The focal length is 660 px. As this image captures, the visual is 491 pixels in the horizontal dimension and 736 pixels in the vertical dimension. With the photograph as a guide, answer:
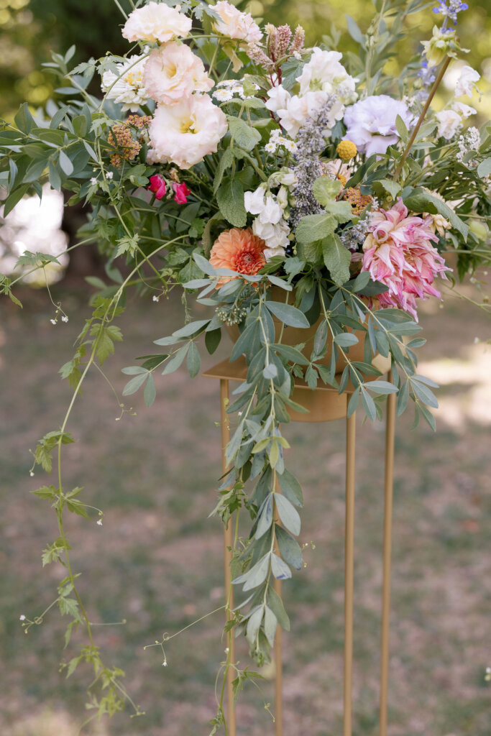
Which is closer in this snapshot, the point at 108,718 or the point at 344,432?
the point at 108,718

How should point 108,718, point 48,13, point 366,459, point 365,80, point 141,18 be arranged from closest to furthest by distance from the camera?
point 141,18, point 365,80, point 108,718, point 366,459, point 48,13

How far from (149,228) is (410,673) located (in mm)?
1703

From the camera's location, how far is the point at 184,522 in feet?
9.09

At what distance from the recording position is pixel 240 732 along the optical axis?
193cm

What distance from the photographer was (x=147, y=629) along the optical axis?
2230 mm

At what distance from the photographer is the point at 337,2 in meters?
5.71

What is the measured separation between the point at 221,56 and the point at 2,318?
4.96m

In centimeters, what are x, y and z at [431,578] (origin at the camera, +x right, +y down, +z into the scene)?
(68, 77, 242)

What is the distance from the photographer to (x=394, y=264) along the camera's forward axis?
801 millimetres

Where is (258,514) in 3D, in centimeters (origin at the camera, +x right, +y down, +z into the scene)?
(1, 15, 70)

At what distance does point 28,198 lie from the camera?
42.1 inches

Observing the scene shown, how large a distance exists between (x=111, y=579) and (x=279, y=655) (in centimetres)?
149

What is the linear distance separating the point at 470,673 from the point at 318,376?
162cm

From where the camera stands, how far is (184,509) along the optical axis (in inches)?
112

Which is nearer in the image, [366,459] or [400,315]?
[400,315]

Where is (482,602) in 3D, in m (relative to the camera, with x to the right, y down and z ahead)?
(0.83, 0.82, 2.31)

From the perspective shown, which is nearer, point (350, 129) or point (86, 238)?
point (350, 129)

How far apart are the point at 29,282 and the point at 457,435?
447cm

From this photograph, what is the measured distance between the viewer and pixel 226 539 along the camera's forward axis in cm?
104

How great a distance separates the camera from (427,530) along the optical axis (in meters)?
2.66

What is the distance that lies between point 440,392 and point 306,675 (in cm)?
211

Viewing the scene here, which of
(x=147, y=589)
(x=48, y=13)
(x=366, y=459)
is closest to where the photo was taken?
(x=147, y=589)
